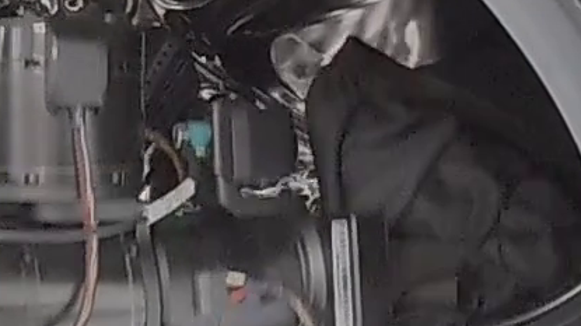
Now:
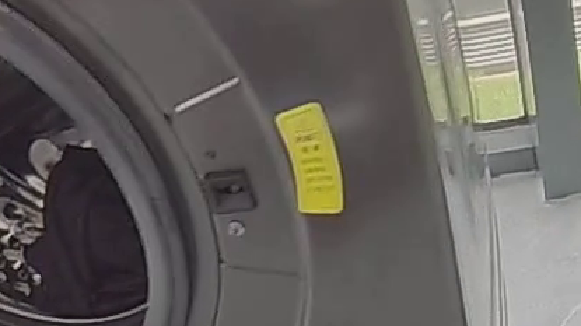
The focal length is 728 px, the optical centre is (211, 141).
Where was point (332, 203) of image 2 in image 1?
out of view
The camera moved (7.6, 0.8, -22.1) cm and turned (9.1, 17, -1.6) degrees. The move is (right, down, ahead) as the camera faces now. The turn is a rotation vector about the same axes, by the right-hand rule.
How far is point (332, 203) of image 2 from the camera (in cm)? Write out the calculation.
Match in image 1: out of view, so can't triangulate
Estimated depth ≈ 32.3 cm
